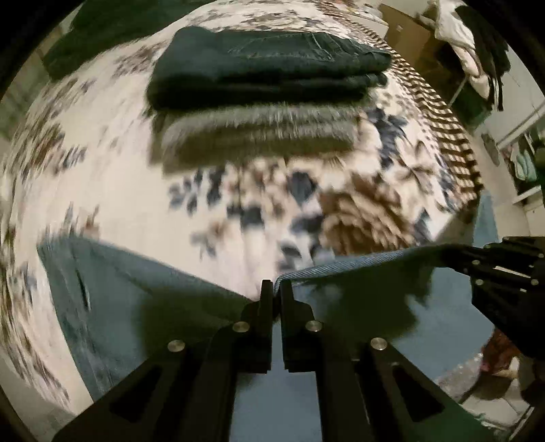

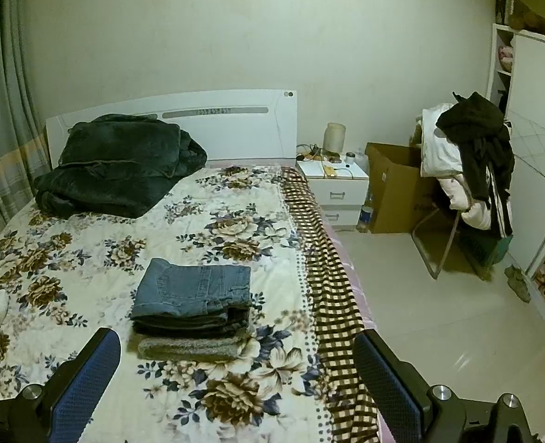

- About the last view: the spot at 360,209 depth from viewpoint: 1958 millimetres
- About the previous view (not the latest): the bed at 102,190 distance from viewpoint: 303 millimetres
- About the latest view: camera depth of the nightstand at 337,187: 1833 millimetres
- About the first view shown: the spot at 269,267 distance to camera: 278 millimetres
